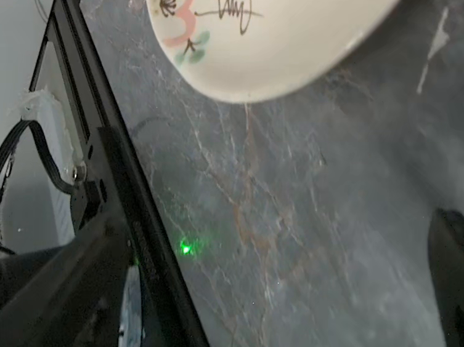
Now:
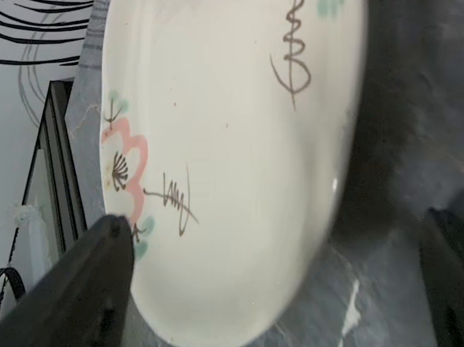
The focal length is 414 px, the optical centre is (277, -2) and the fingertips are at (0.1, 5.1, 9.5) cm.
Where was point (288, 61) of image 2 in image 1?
out of view
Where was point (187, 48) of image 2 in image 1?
out of view
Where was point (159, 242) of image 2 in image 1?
[217, 46]
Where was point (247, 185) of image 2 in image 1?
out of view
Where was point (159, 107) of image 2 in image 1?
out of view
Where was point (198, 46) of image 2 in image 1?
out of view
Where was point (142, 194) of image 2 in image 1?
[194, 16]
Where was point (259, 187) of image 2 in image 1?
out of view
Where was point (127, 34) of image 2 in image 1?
out of view
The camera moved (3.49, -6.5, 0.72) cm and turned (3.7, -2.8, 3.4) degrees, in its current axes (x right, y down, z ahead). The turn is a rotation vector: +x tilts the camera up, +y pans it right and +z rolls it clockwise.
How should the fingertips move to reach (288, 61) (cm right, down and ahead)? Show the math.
Match in image 1: out of view, so can't triangulate
Depth ≈ 13.5 cm
Right of the camera ≈ 0.4 cm
Down from the camera ≈ 1.9 cm
From the fingertips = (right, down, depth) − fingertips = (0.4, 1.9, 13.5) − (0.1, 5.1, 9.5) = (0.3, -3.2, 4.0) cm
Between the fingers? no
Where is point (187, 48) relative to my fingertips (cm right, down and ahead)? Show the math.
Match in image 1: out of view, so can't triangulate
Depth ≈ 19.7 cm
Right of the camera ≈ -4.3 cm
Down from the camera ≈ 2.2 cm
From the fingertips = (right, down, depth) − fingertips = (-4.3, 2.2, 19.7) − (0.1, 5.1, 9.5) = (-4.4, -2.9, 10.2) cm
Between the fingers? no
